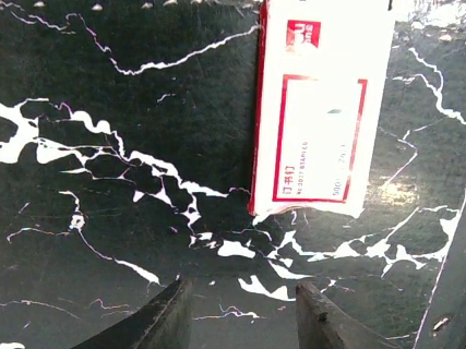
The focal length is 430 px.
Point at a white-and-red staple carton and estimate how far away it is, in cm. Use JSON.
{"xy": [327, 21], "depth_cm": 12.5}
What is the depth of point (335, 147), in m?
0.142
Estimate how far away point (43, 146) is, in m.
0.146
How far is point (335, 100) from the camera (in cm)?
13.5
